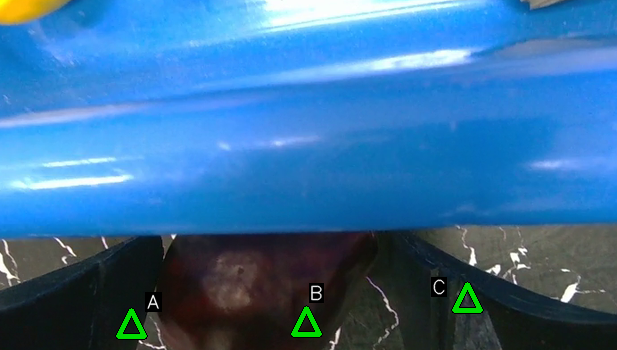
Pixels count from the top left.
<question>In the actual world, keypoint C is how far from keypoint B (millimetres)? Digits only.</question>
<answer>55</answer>
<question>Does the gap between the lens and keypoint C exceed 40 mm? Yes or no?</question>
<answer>Yes</answer>
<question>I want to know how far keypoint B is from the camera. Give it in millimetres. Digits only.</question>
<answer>122</answer>
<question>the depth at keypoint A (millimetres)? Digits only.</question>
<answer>118</answer>
